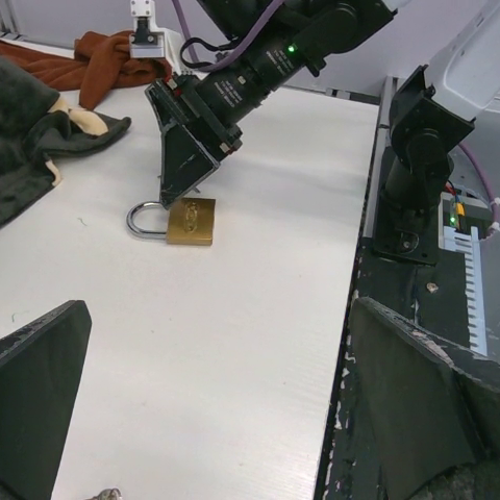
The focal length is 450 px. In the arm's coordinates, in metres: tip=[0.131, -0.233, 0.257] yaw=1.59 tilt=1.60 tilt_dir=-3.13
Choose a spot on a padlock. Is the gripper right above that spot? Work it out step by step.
Padlock: pixel (192, 210)
Going straight down, the gripper lands at: (225, 494)
Gap right in the image ~ -0.034 m
Gap up in the image ~ 0.289 m
Image right, in the arm's axes = (cos(yaw), sin(yaw)) = (cos(1.59), sin(1.59)) = (-0.019, 1.000)
Image up, in the arm's axes = (-sin(yaw), cos(yaw)) = (-1.000, -0.019)
Move = gap right * image right + gap up * image up = -0.034 * (-0.019, 1.000) + 0.289 * (-1.000, -0.019) = (-0.288, -0.039) m
New position = tip + move = (0.131, -0.233) + (-0.288, -0.039) = (-0.157, -0.272) m
Distance to move = sqrt((-0.288)**2 + (-0.039)**2) = 0.291 m
Lined up (within 0.02 m)? 0.291 >= 0.02, so no
